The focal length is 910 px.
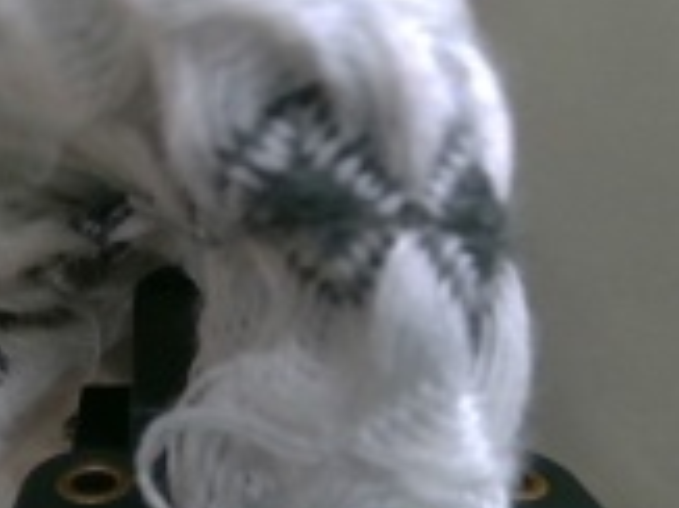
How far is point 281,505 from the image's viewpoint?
6.2 cm

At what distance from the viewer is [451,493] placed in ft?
0.200

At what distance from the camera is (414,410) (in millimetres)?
60

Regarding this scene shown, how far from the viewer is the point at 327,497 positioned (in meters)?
0.061

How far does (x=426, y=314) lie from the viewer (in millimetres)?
59
